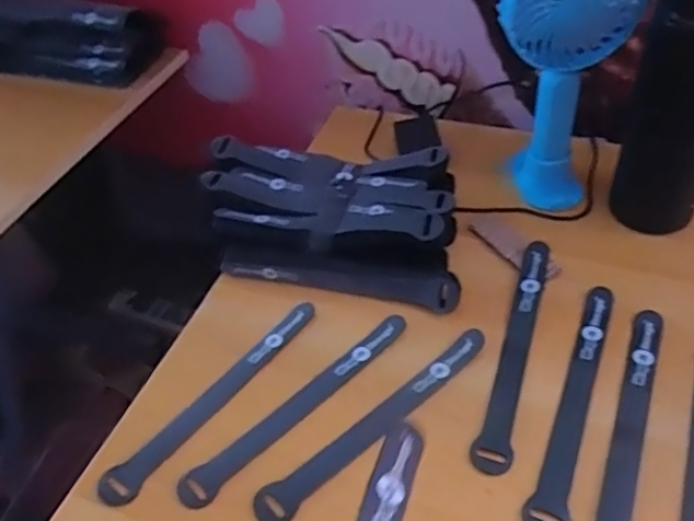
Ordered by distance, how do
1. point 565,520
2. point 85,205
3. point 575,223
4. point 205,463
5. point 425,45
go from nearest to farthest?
point 565,520 < point 205,463 < point 575,223 < point 425,45 < point 85,205

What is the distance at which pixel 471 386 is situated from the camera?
454 mm

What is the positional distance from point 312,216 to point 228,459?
0.717ft

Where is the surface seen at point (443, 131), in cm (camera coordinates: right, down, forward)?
(10.1, -13.4, 66.5)

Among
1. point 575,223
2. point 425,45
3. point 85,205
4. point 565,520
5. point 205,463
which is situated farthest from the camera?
point 85,205

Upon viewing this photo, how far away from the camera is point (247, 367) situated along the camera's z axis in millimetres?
483

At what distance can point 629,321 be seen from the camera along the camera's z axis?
0.484 metres

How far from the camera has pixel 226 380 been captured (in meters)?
0.474

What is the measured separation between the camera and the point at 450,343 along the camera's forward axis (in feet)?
1.578

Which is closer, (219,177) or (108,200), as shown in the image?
(219,177)

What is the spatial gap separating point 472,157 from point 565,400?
28.9 centimetres

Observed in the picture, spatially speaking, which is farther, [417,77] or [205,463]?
[417,77]

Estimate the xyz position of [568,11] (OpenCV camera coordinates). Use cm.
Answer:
(17.8, -20.0, 51.5)

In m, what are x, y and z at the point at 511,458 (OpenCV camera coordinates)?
(0.106, 0.127, 0.412)

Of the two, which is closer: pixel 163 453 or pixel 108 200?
pixel 163 453

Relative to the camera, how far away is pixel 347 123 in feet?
2.347

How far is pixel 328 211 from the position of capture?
555 millimetres

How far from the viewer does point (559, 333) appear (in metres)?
0.482

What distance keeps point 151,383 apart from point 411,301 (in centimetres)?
20.7

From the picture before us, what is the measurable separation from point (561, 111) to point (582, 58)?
47 mm

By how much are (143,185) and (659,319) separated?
3.012 ft

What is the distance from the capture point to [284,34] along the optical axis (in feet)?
2.582

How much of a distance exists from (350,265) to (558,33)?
25.5 centimetres
